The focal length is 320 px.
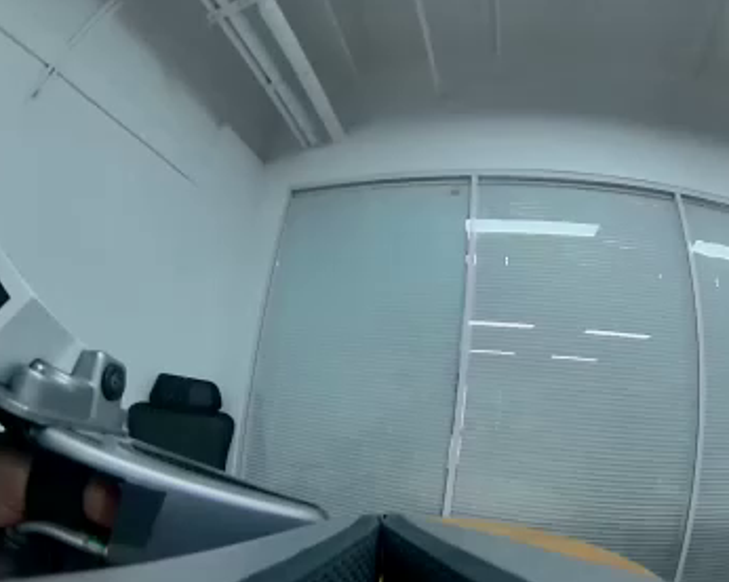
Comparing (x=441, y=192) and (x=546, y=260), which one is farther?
(x=441, y=192)

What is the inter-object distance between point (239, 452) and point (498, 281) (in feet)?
5.018

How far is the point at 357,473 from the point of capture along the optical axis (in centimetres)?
125.9

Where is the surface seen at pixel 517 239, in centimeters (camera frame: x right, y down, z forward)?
(70.8, -25.8, 141.3)

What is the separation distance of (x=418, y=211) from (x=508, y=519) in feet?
4.892

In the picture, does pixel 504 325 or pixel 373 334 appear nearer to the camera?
pixel 504 325

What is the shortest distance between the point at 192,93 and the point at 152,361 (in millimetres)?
1406

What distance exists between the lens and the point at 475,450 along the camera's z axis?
1152mm

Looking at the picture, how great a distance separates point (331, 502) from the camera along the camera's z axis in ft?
4.069

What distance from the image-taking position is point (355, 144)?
6.352ft

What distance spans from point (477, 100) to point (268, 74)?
1.192 m

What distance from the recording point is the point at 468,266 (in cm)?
143.6

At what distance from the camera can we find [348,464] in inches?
50.52

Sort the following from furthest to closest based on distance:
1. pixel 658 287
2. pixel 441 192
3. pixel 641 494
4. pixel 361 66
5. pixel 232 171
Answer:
1. pixel 361 66
2. pixel 232 171
3. pixel 441 192
4. pixel 658 287
5. pixel 641 494

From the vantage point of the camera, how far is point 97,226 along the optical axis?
110.3 centimetres

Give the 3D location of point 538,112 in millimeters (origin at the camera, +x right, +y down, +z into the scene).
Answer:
(972, -1060, 1625)

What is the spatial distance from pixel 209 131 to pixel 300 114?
0.534 meters

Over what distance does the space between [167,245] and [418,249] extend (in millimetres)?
1203

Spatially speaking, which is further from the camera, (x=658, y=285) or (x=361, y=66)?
(x=361, y=66)

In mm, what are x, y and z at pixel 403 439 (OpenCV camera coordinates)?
(166, 635, 1258)

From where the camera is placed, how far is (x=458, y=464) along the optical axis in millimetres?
1150

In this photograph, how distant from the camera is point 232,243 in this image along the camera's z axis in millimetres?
1794

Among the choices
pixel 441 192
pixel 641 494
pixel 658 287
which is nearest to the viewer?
pixel 641 494
